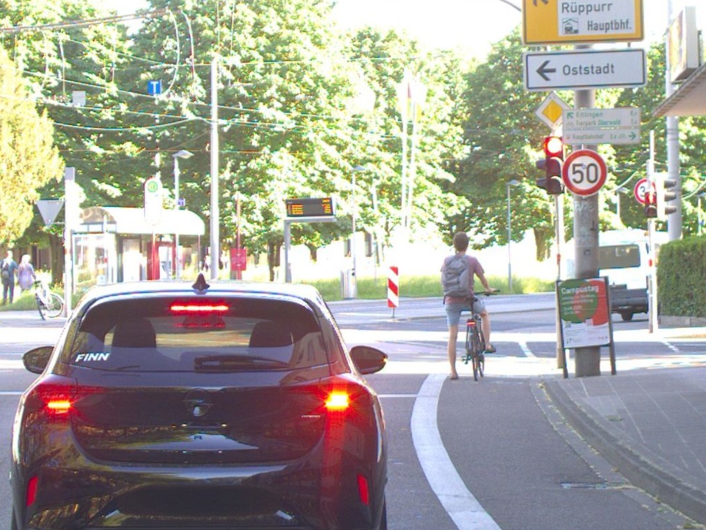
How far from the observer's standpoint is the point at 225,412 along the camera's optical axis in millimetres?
9962

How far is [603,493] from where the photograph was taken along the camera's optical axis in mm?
16700

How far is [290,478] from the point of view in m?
9.88

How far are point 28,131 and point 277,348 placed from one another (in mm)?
65750

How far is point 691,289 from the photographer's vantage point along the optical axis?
5131 centimetres

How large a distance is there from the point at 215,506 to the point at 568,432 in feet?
39.4

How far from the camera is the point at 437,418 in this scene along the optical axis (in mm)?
23189

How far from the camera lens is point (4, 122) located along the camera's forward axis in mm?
74735

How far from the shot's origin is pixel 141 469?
986 centimetres

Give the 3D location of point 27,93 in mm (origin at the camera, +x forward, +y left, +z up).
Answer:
(75700, 10452, 5471)

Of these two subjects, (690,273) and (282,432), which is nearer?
(282,432)

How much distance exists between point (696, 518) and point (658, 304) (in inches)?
1674

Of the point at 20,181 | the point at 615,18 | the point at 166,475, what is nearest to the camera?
the point at 166,475

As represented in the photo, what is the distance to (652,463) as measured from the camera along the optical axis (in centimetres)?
1737

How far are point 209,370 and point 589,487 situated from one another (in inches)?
296

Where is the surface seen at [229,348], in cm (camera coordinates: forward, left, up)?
(1016, 54, -36)

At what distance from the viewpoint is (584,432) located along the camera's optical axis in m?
21.6

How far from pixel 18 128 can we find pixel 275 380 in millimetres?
69949

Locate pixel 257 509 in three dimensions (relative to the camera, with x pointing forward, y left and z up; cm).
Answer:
(985, 40, -102)

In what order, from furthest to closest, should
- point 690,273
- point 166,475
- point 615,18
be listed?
point 690,273 → point 615,18 → point 166,475

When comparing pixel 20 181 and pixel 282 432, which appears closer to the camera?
pixel 282 432

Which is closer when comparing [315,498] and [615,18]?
[315,498]

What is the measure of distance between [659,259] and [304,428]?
47.9 metres
